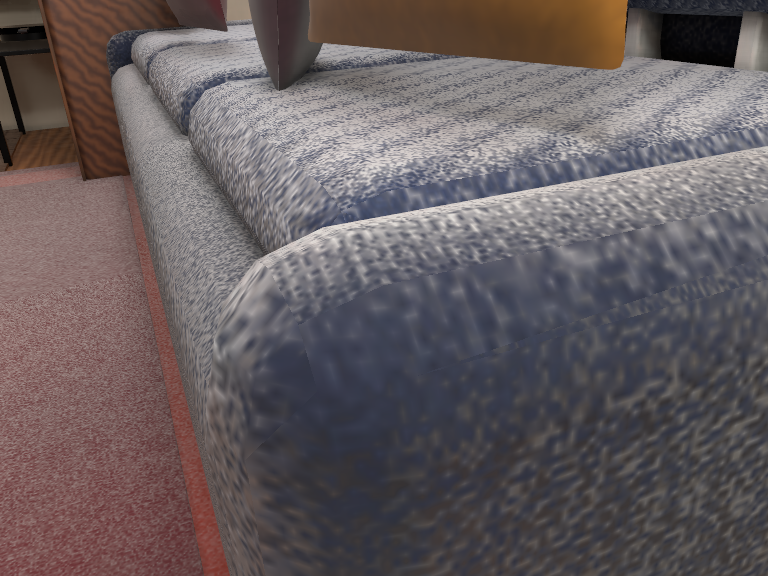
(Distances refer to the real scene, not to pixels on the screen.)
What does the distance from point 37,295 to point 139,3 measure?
126.0cm

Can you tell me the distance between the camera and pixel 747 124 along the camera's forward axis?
599mm

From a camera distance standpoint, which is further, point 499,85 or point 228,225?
point 499,85

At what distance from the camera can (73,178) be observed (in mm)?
2462

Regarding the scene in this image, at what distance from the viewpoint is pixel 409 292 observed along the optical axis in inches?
12.31

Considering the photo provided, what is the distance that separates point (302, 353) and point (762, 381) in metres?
0.275

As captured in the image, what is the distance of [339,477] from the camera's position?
0.302m

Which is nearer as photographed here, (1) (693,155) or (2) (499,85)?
(1) (693,155)

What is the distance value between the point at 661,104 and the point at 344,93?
0.372 metres

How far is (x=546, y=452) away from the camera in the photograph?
335 mm

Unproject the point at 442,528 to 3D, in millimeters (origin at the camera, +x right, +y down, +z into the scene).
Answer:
(29, 120, 326)

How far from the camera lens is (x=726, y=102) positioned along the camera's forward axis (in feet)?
2.155

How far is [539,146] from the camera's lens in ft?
1.779

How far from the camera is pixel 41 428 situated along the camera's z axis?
41.43 inches

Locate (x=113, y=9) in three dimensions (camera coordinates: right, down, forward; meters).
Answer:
(-0.930, -0.958, 2.254)

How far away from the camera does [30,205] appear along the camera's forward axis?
217.2 cm

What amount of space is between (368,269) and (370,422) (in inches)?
2.90

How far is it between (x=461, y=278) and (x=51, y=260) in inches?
65.48

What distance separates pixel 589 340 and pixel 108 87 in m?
2.402

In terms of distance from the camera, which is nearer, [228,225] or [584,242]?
[584,242]

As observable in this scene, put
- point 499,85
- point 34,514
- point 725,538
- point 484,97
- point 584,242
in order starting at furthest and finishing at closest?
point 34,514 > point 499,85 > point 484,97 > point 725,538 > point 584,242

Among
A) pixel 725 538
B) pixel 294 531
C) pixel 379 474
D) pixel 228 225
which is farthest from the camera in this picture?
pixel 228 225

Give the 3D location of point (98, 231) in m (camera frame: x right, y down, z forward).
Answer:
(-0.829, -0.164, 1.904)
